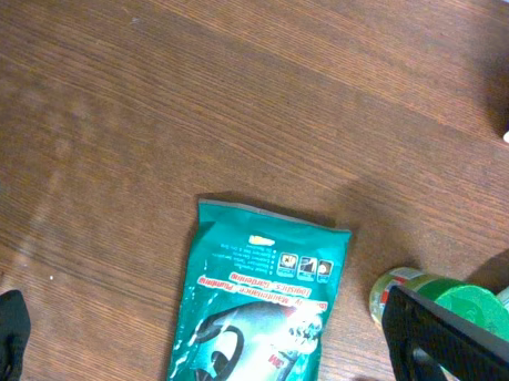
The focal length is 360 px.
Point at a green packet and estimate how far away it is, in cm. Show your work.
Position in the image: (267, 257)
Edge pixels: (184, 288), (328, 314)
Size in the image = √((328 − 184)² + (314 − 288)²) = 146 px
True size ≈ 12.9 cm
Depth = focal length × true size ÷ size in the image = 360 × 12.9 ÷ 146 = 31.8 cm
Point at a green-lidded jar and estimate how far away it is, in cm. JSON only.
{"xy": [459, 297], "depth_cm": 25.8}
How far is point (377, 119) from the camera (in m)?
0.36
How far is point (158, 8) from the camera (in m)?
0.36
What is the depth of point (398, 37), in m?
0.37
